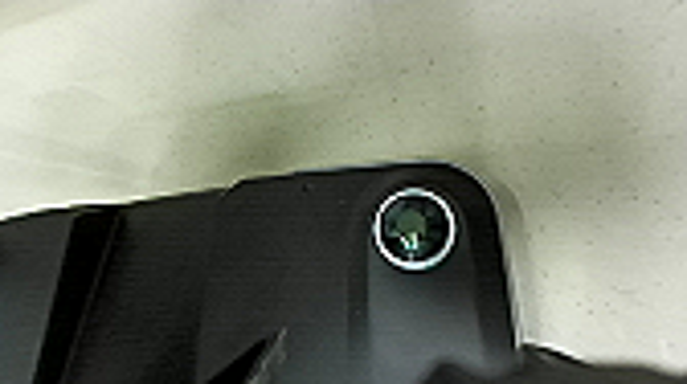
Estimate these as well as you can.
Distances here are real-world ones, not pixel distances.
How far is pixel (529,116) to pixel (51,173)? 39 in
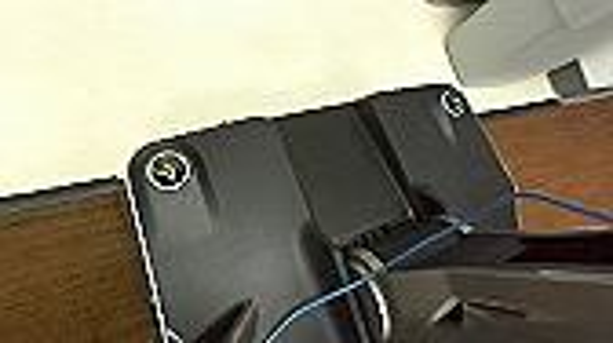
How far is pixel (406,228) to pixel (246,71)? 21 in
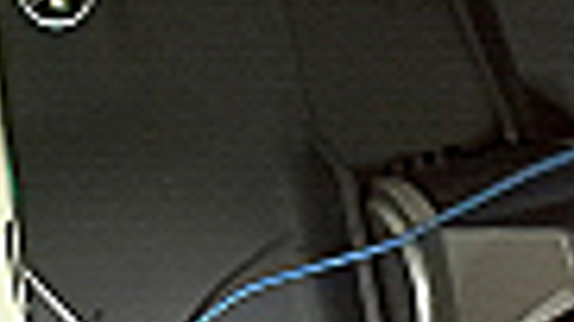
How far is pixel (438,299) to pixel (167,9)? 11 in
